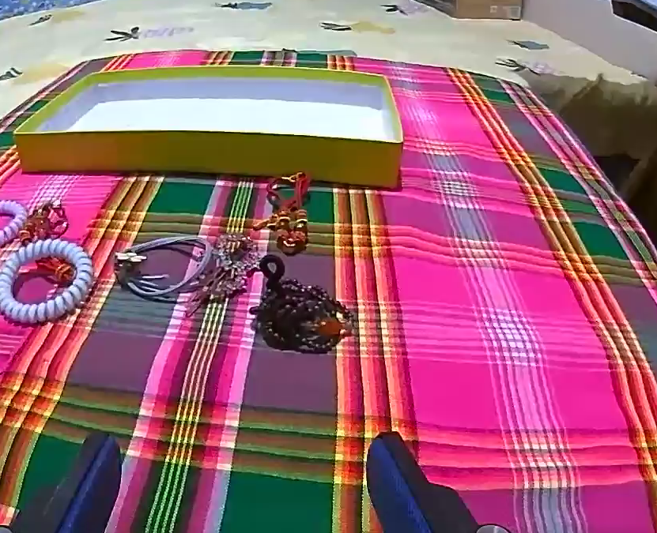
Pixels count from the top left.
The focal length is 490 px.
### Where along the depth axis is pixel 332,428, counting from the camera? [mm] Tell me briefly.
Looks like 176 mm.

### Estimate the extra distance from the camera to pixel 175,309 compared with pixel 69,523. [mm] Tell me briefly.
Depth difference is 151 mm.

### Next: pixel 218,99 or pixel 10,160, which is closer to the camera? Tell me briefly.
Looks like pixel 10,160.

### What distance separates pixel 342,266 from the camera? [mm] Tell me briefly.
About 256 mm.

